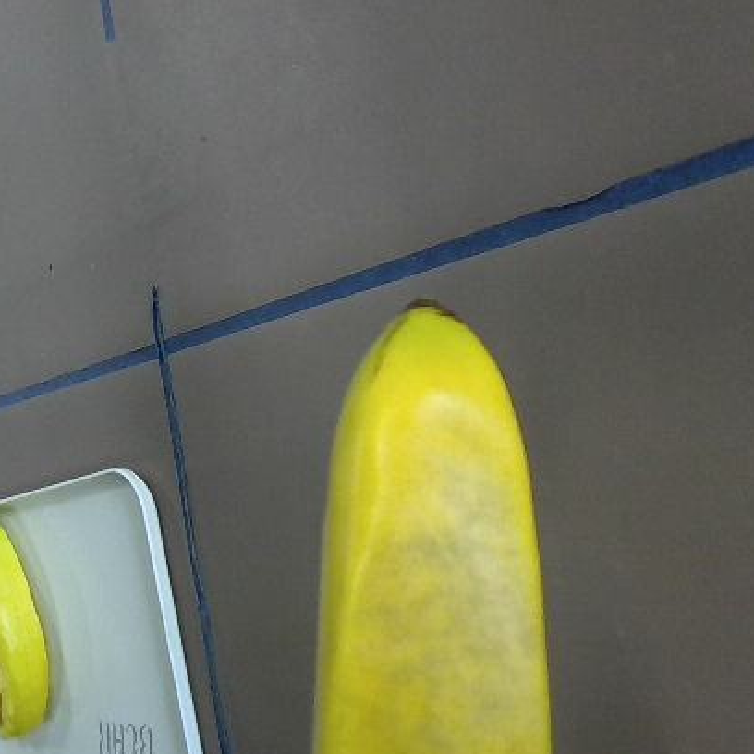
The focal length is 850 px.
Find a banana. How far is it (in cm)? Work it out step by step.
Location: (433, 688)
Edge pixels: (322, 571), (538, 571)
Apparent size = 538 - 322 = 216 px
Real size: about 3.6 cm
Distance = focal length * real size / apparent size = 850 * 3.6 / 216 = 14.2 cm
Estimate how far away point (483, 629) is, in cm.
13.4
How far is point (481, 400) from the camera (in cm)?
14.8
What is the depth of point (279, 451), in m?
0.480
